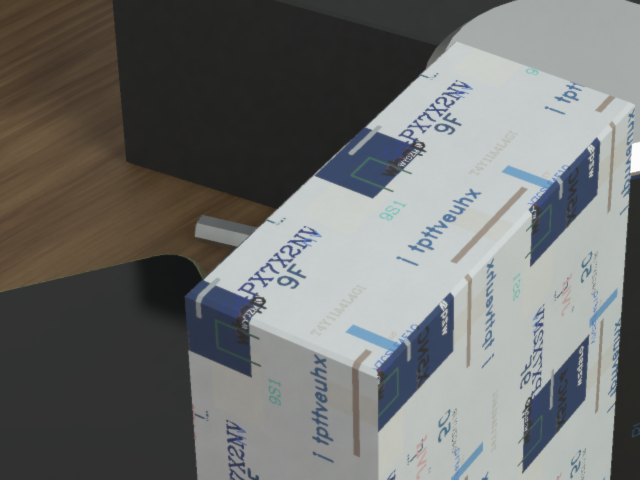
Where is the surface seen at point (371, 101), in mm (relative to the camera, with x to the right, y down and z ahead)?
(13, -36, 684)

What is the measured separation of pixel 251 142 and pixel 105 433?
10.7cm

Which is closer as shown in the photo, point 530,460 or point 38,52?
point 530,460

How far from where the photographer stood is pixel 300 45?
685mm

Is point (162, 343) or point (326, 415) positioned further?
point (162, 343)

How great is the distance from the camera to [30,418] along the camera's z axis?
2.132 feet

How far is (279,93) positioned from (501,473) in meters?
0.225

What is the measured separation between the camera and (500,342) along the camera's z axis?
47.1 centimetres

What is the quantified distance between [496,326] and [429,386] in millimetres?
23

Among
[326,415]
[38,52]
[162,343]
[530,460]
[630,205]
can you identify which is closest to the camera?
[326,415]

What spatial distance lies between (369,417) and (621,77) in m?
0.151

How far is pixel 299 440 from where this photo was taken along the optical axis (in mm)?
452

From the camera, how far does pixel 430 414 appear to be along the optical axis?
45.5 cm

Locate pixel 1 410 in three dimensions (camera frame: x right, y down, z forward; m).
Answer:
(-0.079, 0.042, 0.652)

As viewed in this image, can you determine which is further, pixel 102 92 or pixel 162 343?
pixel 102 92

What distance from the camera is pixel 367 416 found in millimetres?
438

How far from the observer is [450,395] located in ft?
1.509

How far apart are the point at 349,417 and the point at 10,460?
215 millimetres

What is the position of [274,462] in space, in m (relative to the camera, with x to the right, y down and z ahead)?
(-0.008, 0.039, 0.460)

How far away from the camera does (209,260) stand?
0.709m

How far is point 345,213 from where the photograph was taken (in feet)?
1.521

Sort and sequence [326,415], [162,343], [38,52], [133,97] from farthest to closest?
[38,52], [133,97], [162,343], [326,415]
